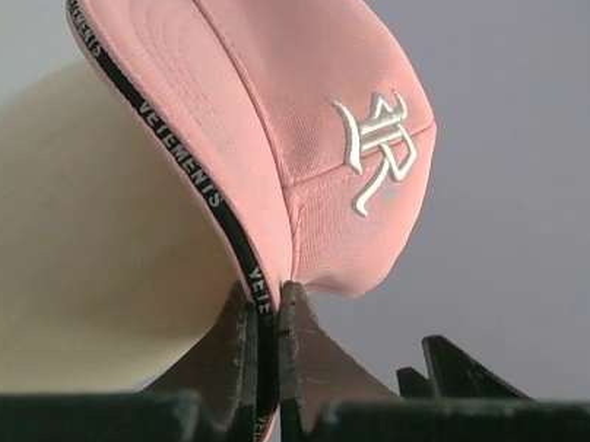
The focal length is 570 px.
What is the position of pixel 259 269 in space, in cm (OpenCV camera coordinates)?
(-0.7, 1.0, 11.8)

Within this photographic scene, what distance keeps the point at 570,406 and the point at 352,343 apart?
669 millimetres

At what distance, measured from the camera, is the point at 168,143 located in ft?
0.372

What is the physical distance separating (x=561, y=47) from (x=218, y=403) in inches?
28.82

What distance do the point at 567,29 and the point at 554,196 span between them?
20.2cm

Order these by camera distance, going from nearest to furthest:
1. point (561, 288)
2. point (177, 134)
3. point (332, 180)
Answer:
1. point (177, 134)
2. point (332, 180)
3. point (561, 288)

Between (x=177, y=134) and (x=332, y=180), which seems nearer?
(x=177, y=134)

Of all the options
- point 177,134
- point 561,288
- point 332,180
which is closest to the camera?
point 177,134

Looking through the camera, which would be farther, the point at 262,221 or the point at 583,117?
the point at 583,117

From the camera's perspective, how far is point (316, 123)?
0.504 ft

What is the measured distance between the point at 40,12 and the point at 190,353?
0.695 m

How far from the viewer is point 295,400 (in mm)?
75

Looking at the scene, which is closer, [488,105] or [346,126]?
[346,126]

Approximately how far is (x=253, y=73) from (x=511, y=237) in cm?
58.6

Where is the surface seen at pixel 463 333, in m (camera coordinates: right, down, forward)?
(0.194, 0.130, 0.662)

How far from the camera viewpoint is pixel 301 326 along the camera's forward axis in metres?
0.109

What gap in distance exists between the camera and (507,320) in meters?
0.655

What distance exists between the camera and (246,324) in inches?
4.35

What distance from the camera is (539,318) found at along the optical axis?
64.9 cm

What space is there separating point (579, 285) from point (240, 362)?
0.646m

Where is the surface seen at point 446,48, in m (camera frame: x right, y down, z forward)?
(0.188, -0.215, 0.717)

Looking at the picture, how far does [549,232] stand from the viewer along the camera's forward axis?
0.660 meters

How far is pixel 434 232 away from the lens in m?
0.686
